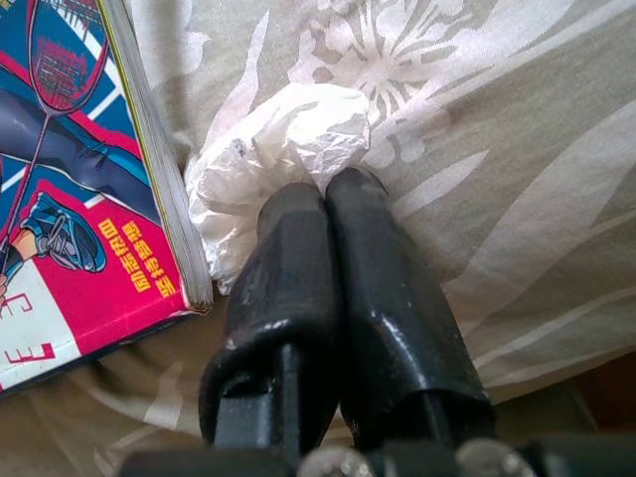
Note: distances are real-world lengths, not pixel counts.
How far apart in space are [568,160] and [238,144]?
0.079m

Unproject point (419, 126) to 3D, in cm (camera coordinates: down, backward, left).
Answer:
(-2.6, -9.5, -2.4)

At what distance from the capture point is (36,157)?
114mm

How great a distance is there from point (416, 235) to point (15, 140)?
0.117 metres

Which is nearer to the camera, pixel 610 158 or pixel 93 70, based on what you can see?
pixel 610 158

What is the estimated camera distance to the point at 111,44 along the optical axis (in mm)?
108

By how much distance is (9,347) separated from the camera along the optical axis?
0.125 meters

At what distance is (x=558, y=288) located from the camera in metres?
0.101

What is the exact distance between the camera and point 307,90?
0.333 feet

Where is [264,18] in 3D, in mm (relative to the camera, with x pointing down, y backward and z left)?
(-57, -105, 14)

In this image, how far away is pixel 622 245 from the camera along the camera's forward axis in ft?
0.307

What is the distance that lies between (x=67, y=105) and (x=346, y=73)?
0.257 ft

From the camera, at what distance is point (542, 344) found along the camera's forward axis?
108mm

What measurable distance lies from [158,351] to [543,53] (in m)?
0.132

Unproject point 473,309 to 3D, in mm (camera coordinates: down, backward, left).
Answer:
(20, -107, -42)

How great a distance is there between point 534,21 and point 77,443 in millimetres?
204

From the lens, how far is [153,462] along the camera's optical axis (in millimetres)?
47

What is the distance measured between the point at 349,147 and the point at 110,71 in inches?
2.73

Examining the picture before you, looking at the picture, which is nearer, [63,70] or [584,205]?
[584,205]

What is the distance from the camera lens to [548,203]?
92mm
